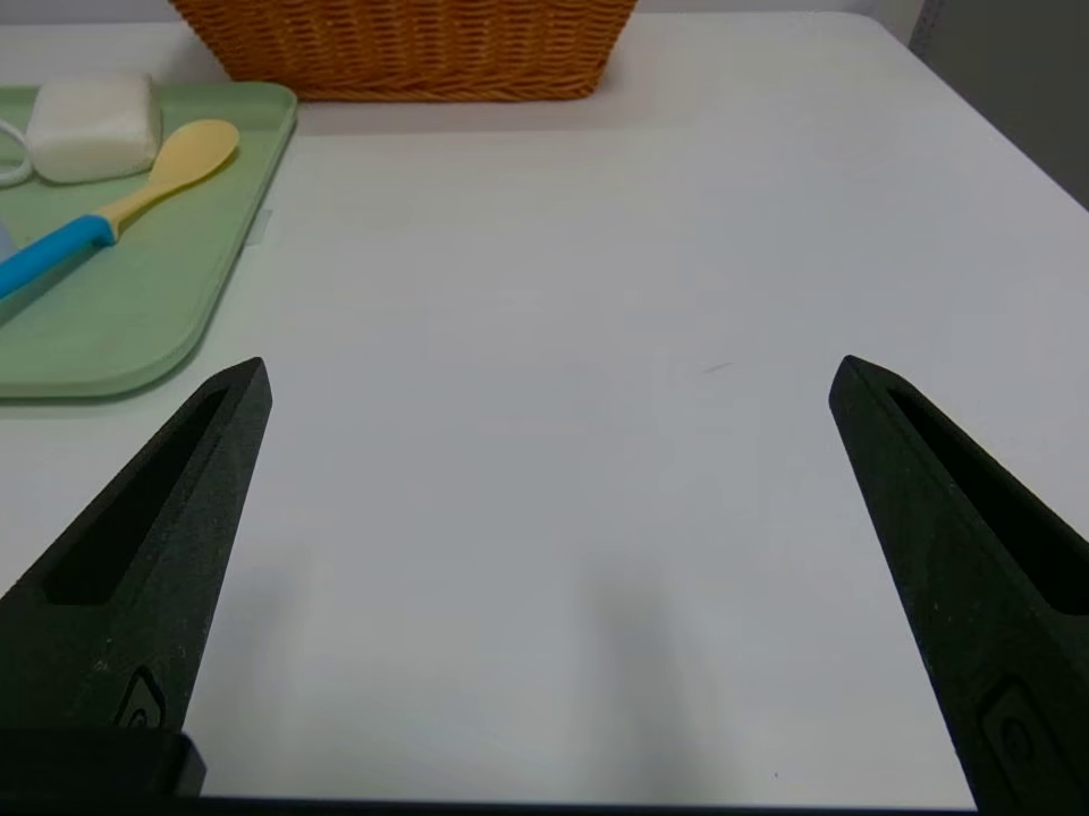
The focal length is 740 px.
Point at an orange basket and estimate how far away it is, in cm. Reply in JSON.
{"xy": [406, 45], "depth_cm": 41.1}
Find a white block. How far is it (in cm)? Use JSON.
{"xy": [92, 126], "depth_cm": 36.3}
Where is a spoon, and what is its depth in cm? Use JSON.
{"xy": [92, 220], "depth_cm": 32.4}
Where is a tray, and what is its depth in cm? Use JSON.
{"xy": [128, 329], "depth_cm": 29.2}
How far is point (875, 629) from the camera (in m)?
0.200
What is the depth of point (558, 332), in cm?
29.0
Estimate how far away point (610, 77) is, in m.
0.464
